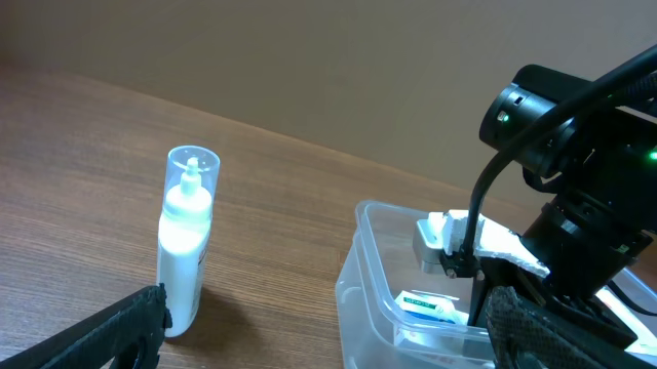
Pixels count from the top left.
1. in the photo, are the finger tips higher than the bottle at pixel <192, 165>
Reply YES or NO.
NO.
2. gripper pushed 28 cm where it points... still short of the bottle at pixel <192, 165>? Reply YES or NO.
NO.
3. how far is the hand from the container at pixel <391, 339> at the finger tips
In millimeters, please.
The fingertips are 140 mm from the container at pixel <391, 339>.
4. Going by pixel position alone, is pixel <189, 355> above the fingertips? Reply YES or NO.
NO.
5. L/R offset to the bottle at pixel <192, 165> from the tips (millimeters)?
It comes to 81 mm to the left.
